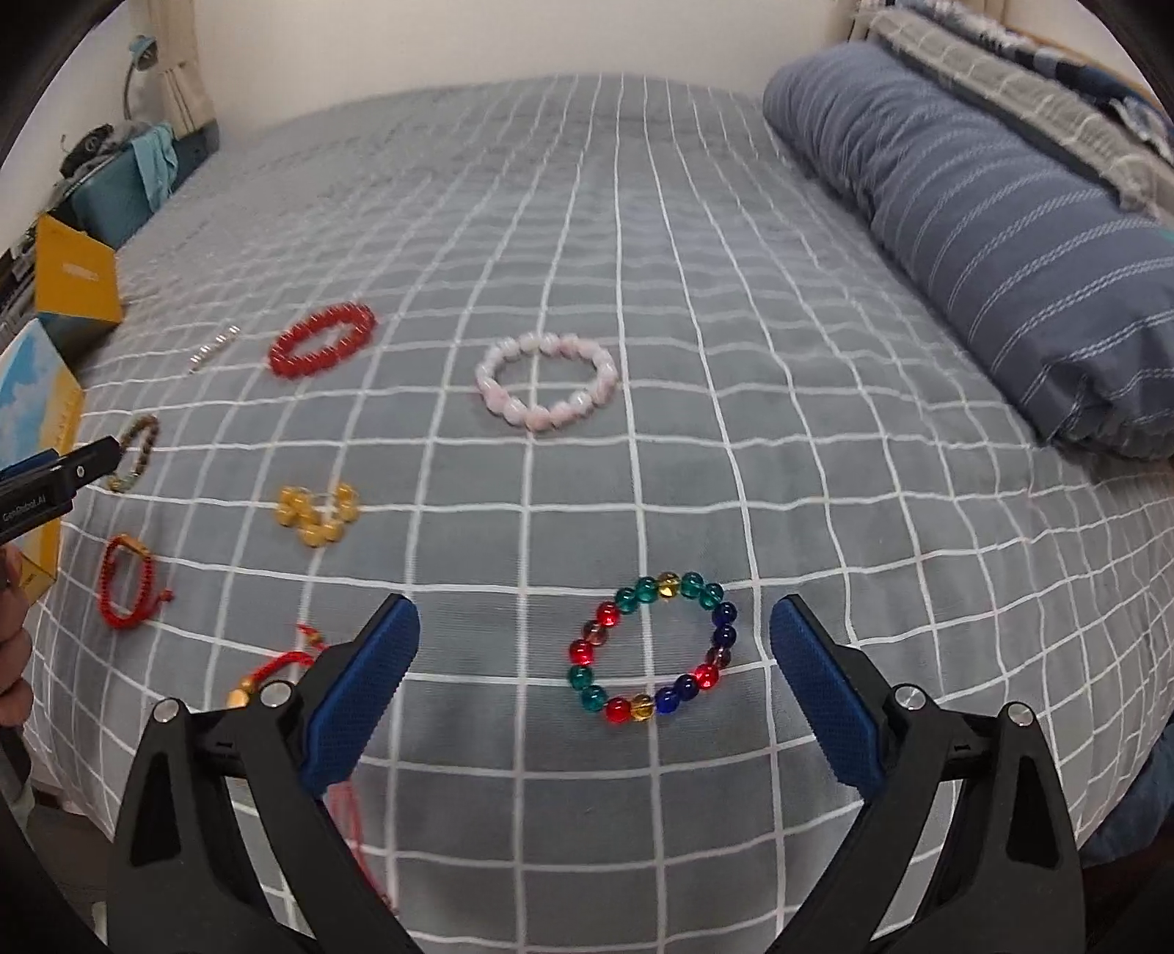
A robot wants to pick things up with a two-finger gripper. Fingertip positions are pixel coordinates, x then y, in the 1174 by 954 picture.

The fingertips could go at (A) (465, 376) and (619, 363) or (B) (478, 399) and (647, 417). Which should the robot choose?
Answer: A

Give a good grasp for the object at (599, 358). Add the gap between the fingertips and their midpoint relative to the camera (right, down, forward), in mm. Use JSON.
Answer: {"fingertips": [[466, 376], [627, 374]], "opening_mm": 89, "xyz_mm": [-29, -57, 242]}

